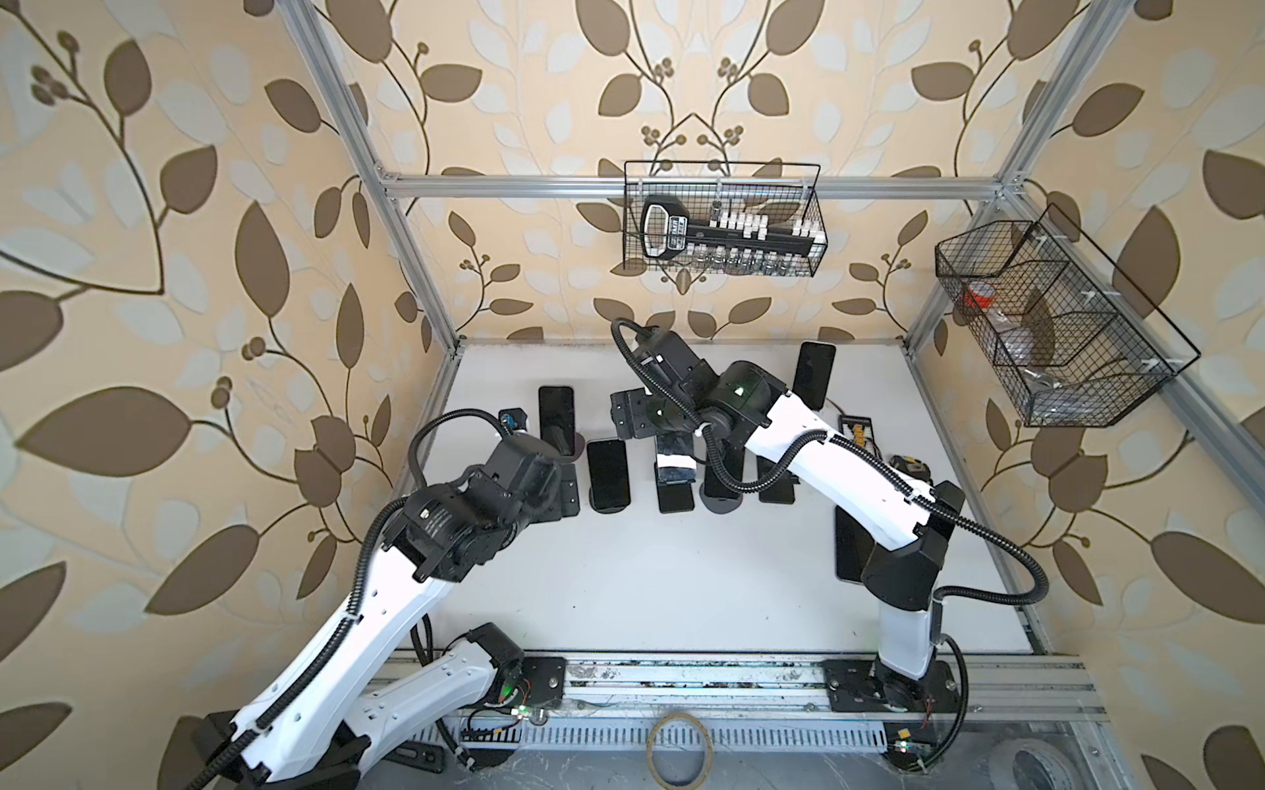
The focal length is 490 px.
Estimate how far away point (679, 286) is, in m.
1.144
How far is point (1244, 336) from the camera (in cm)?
56.3
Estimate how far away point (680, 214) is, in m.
0.835
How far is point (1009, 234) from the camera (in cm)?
93.7
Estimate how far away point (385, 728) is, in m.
0.490
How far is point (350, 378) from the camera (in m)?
0.883
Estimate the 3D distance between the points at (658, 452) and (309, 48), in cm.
86.1
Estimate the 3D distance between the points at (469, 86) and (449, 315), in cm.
55.1
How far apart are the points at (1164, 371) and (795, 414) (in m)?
0.519
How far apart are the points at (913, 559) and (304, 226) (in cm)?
94.5
